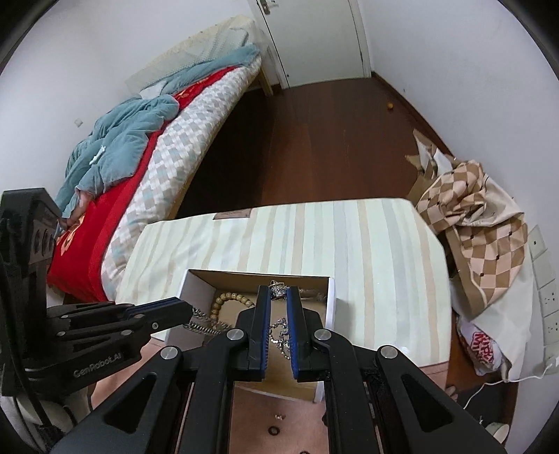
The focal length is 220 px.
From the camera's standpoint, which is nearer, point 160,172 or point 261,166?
point 160,172

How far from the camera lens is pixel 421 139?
0.61m

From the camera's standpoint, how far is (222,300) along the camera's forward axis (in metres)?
0.28

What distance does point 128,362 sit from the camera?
0.265 ft

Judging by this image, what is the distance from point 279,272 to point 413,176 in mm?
902

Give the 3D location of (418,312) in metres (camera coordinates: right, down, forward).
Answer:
(0.165, 0.088, 0.204)

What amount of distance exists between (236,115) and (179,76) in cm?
70.4

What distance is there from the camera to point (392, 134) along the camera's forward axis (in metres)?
1.02

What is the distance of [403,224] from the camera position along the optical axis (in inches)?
10.35

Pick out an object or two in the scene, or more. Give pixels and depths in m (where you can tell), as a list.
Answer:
- bed (157, 147): 0.614 m
- box (259, 273)
- checked cloth (472, 217)

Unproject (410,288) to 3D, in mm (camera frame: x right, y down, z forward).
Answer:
(161, 63, 221)

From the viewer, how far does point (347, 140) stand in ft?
3.55

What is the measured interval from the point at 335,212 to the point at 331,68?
2.05 m

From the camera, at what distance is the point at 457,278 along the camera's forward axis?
46.8 centimetres

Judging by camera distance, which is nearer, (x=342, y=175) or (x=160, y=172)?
(x=160, y=172)

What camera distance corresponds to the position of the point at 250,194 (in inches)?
41.38

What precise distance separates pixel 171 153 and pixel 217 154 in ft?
2.74

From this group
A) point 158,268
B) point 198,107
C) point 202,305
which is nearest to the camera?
point 202,305
